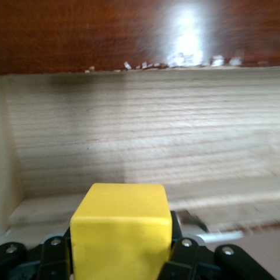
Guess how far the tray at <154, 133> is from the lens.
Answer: 234 mm.
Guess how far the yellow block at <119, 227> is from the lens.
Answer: 114 mm.
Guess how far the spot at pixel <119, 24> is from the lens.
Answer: 130 mm.
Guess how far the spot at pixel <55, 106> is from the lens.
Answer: 219 mm.
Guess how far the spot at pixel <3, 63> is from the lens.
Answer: 128 mm.
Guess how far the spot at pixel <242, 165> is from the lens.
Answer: 251 mm.
